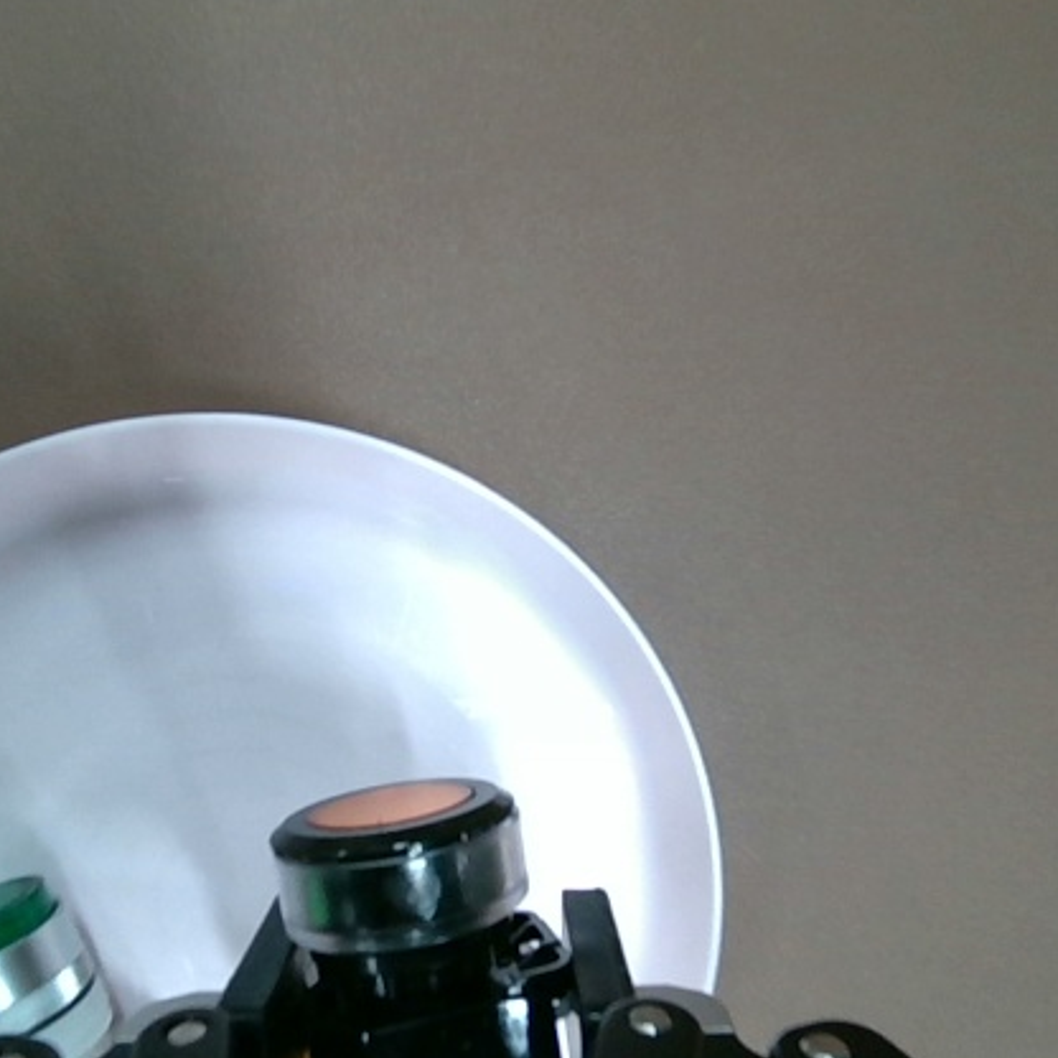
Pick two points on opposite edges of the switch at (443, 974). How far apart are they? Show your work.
Actual size: about 3.6 cm
Endpoints: (309, 998), (565, 953)
Size in the image = sqrt((565 - 309)^2 + (998 - 953)^2) = 260 px
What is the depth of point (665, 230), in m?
0.198
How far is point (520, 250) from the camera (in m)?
0.193
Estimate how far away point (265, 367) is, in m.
0.186
